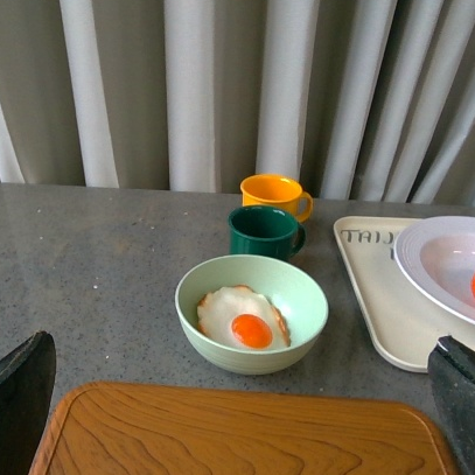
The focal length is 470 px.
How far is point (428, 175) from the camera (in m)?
0.667
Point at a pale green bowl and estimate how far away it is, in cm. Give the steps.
Position in the image: (297, 295)
Edges: (179, 314), (327, 314)
Size in the image = 327 - 179 = 148 px
Physical size ≈ 12.4 cm
Depth = focal length * physical size / size in the image = 470 * 12.4 / 148 = 39.4 cm
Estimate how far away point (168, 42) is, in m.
0.584
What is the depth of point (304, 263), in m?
0.548
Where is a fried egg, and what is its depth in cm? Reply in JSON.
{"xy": [237, 316], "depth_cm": 42.3}
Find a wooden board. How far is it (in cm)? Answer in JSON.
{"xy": [131, 453], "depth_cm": 32.2}
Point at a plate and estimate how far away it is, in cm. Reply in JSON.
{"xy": [439, 250], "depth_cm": 55.4}
